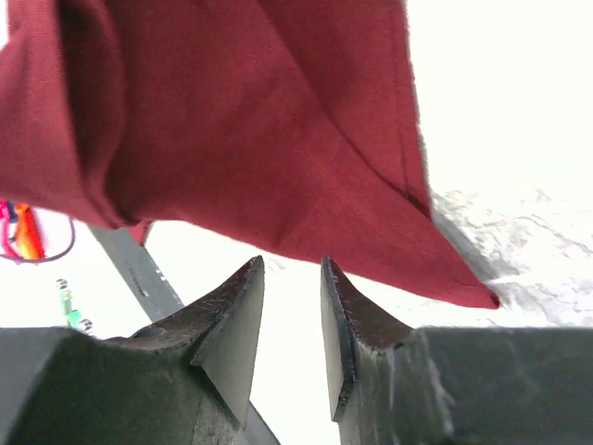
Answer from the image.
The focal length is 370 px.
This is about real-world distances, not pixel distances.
### Work out how far the spot at pixel <538, 240> is from the spot at pixel <267, 346>. No need to be exact. Use a full sentence.
The real-world distance between the spot at pixel <538, 240> and the spot at pixel <267, 346> is approximately 25cm.

### Work out how far the spot at pixel <107, 201> is from the spot at pixel <373, 323>. No need to be exact. Use a full sentence.
The real-world distance between the spot at pixel <107, 201> and the spot at pixel <373, 323> is approximately 14cm.

### Work out how far the spot at pixel <220, 312> is from the spot at pixel <495, 190>. No need to be exact. Use a full sentence.
The real-world distance between the spot at pixel <220, 312> and the spot at pixel <495, 190> is approximately 12cm.

### Who's closer to the camera, the spot at pixel <538, 240> or the spot at pixel <537, 41>? Use a full sentence.
Of the spot at pixel <538, 240> and the spot at pixel <537, 41>, the lower depth value goes to the spot at pixel <537, 41>.

### how far past the spot at pixel <220, 312> is the spot at pixel <495, 190>, depth-wise
No need to be exact. Use a full sentence.
Measured from the camera, the spot at pixel <495, 190> sits behind the spot at pixel <220, 312> by 6cm.

### Is the spot at pixel <267, 346> farther from the camera than the spot at pixel <373, 323>, or is it the other way around? Use a full sentence.
Between the spot at pixel <267, 346> and the spot at pixel <373, 323>, the object deeper in the scene is the spot at pixel <267, 346>.

### Is the spot at pixel <107, 201> in excess of 40cm from the lens?
no

